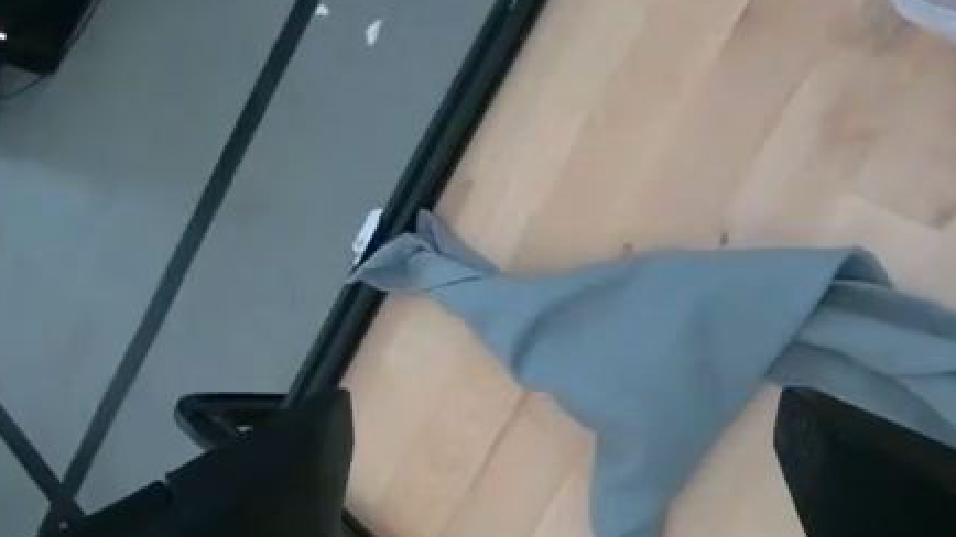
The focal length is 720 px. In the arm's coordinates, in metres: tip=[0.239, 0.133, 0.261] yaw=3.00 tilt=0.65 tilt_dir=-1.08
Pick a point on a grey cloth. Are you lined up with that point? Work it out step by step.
Grey cloth: at (723, 362)
Where the gripper would land if it went straight down: (753, 419)
Offset right in the image ≈ -0.008 m
Offset up in the image ≈ 0.026 m
Image right, in the arm's axes = (cos(yaw), sin(yaw)) = (cos(3.00), sin(3.00)) = (-0.990, 0.141)
Image up, in the arm's axes = (-sin(yaw), cos(yaw)) = (-0.141, -0.990)
Move = offset right × image right + offset up × image up = -0.008 × (-0.990, 0.141) + 0.026 × (-0.141, -0.990) = (0.004, -0.027) m
New position = tip + move = (0.239, 0.133) + (0.004, -0.027) = (0.243, 0.106) m
Length of the move = √(0.004² + (-0.027)²) = 0.027 m
Lined up (within 0.02 m)? 0.027 ≥ 0.02, so no
